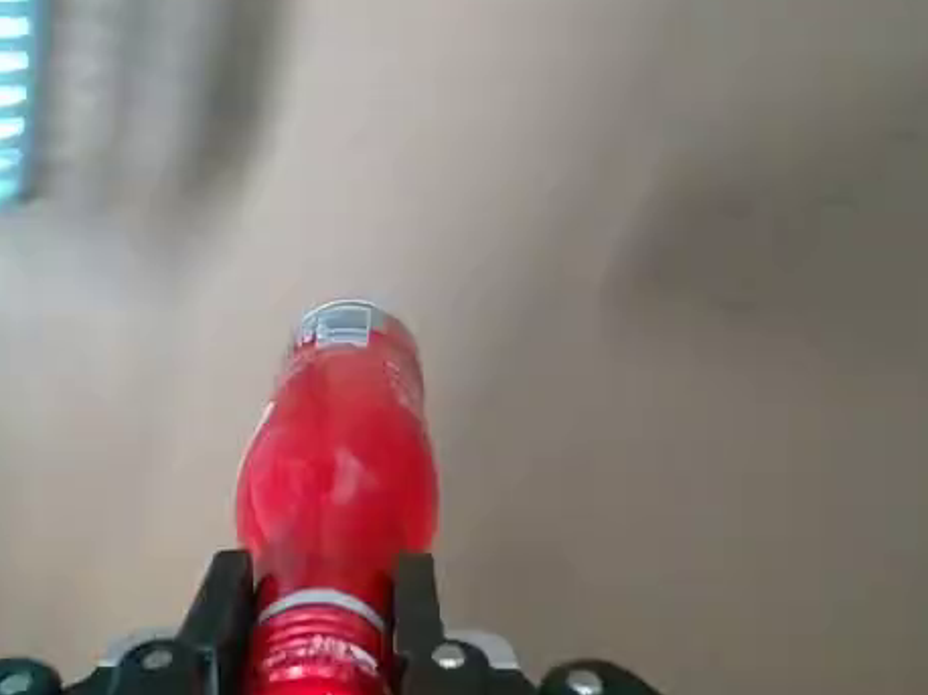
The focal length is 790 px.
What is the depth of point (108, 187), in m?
0.481
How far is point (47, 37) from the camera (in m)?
0.458
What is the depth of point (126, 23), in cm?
44.6
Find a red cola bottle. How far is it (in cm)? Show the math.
Position in the image: (337, 491)
Endpoints: (247, 546), (425, 551)
Apparent span = √((425 - 247)² + (551 - 546)²) = 178 px
True span ≈ 3.8 cm
Depth = focal length × true span / apparent span = 790 × 3.8 / 178 = 16.9 cm
